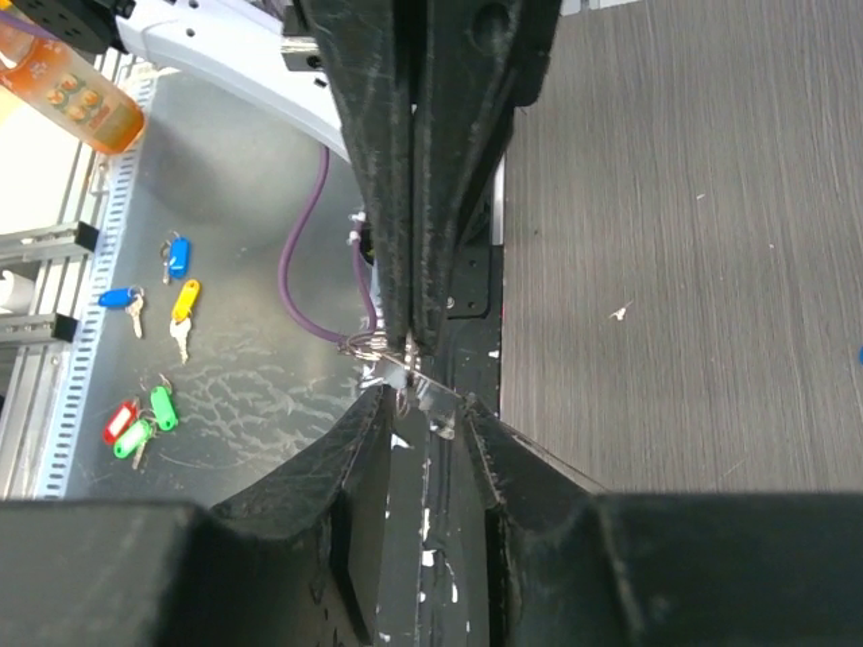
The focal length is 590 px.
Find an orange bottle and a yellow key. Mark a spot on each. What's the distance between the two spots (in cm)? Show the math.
Orange bottle: pixel (37, 66), depth ~ 60.5 cm
Yellow key: pixel (190, 289), depth ~ 62.9 cm
Gap in the image plane ~ 27.9 cm
Depth gap = 62.9 - 60.5 = 2.4 cm
Straight-line distance = sqrt(gap in the image plane**2 + depth gap**2) = sqrt(27.9**2 + 2.4**2) = 28.0 cm
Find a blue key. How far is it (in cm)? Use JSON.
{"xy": [116, 299], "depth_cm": 65.5}
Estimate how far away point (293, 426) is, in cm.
54.7
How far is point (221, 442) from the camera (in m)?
0.567
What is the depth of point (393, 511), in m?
0.493
